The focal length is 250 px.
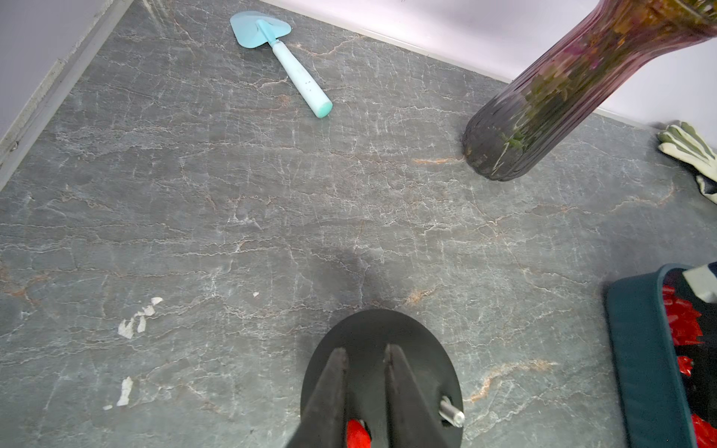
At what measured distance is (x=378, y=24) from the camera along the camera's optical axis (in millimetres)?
410

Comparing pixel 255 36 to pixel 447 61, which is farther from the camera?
pixel 447 61

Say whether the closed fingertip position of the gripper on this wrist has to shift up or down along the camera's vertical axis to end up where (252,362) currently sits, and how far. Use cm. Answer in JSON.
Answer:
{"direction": "down", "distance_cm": 7.3}

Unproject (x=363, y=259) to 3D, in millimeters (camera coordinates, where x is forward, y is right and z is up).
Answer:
(286, 3, -41)

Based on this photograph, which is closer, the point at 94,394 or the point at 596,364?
the point at 94,394

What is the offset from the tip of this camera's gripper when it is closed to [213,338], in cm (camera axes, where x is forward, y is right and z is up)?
(13.8, -13.8, -5.2)

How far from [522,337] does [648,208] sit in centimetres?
33.8

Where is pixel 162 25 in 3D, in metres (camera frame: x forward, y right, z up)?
(0.328, -0.260, 0.239)

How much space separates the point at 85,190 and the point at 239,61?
0.221m

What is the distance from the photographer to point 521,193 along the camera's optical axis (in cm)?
36.5

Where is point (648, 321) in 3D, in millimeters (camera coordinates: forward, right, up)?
(277, 316, -104)

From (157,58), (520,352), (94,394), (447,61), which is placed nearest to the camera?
(94,394)

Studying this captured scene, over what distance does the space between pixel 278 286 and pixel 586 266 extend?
0.406m

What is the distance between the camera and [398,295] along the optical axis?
282 mm

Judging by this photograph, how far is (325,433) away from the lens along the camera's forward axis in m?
0.059

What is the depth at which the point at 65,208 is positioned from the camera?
0.241 m

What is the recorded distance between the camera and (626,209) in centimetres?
40.0

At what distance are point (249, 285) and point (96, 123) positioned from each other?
23.6 centimetres

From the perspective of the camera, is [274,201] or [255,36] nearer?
[274,201]

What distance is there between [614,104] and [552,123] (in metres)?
0.355

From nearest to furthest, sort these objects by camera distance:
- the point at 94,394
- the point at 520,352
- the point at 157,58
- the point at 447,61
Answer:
the point at 94,394
the point at 520,352
the point at 157,58
the point at 447,61

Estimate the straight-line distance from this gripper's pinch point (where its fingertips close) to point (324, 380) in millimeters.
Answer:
23

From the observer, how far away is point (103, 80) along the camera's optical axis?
28.8cm

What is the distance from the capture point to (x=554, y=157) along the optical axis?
0.404 m

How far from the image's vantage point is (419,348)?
0.170m

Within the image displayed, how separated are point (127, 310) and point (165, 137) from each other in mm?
173

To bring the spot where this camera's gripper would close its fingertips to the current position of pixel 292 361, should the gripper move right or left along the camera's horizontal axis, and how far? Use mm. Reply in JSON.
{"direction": "left", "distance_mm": 66}
